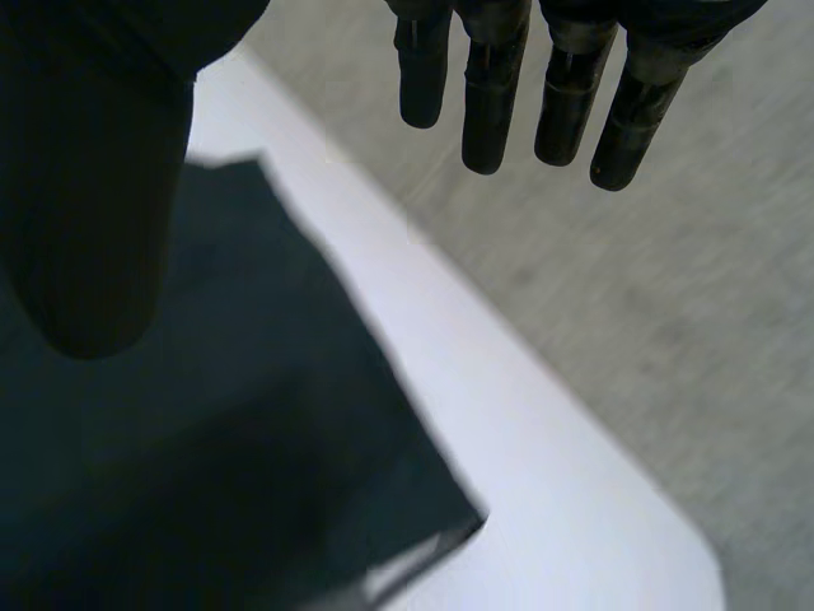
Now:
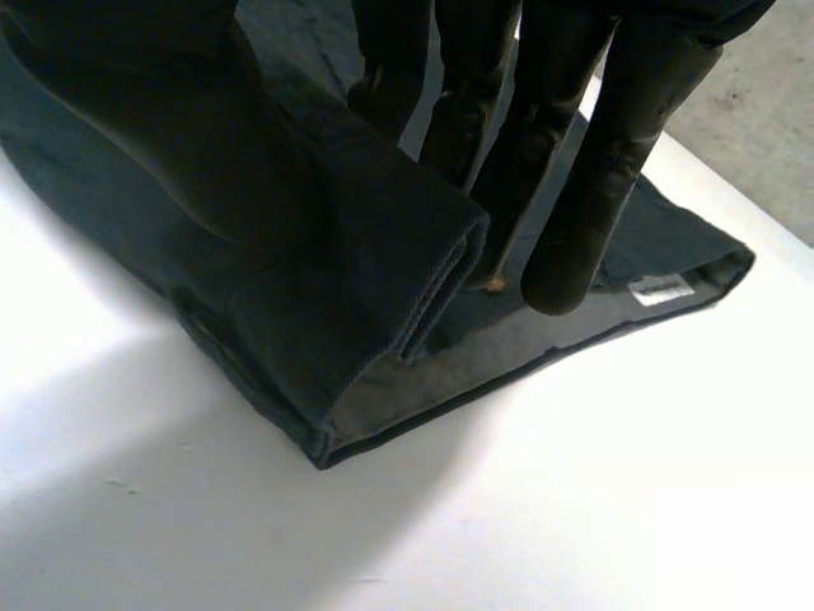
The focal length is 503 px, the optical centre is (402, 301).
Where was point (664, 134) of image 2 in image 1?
[473, 296]
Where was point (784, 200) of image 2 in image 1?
[565, 366]
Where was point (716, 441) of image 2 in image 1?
out of view
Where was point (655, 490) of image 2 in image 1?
out of view
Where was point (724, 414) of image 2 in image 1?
out of view
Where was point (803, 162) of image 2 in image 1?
[578, 337]
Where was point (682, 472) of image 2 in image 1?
out of view
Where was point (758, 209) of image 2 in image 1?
[546, 373]
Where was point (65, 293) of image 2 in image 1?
out of view
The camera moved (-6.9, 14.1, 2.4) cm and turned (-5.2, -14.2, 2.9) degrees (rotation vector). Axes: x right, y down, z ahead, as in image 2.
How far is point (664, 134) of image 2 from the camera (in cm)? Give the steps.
Same point in image 1: (473, 296)
Lens distortion: small
With the camera's turn undone = (473, 296) rotated by (5.2, 14.2, -2.9) degrees = (607, 241)
Disparity in y = 241 - 134 = 107 px
Pixels from centre = 241 - 301 = -60 px
Depth = (focal length · move down - pixels from centre · move ahead) / disparity = (503 · 14.1 - (-60) · 2.4) / 107 = (7092.3 - (-144)) / 107 = 7236.3 / 107 = 67.6 cm
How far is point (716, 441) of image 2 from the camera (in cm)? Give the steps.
Same point in image 1: out of view, so can't triangulate
Depth by eye ≈ 25.7 cm
